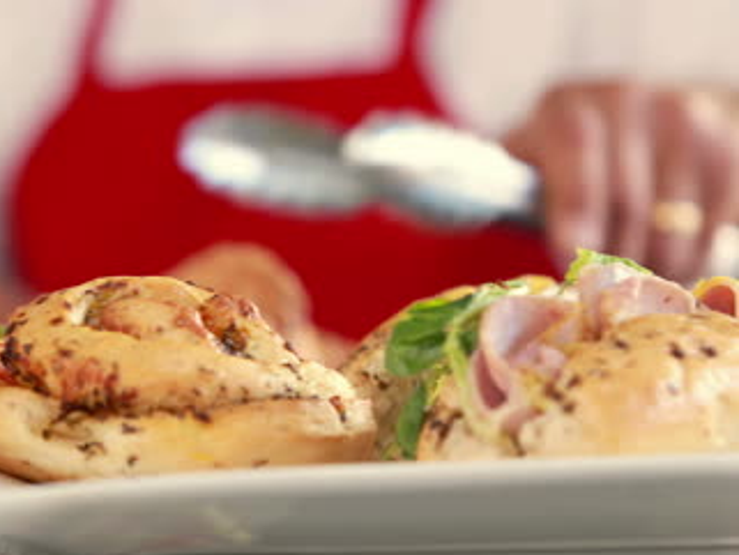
The herb-topped bun at pixel column 139, row 388 lies at a distance from the pink ham slice at pixel column 521, row 351 of about 9 cm.
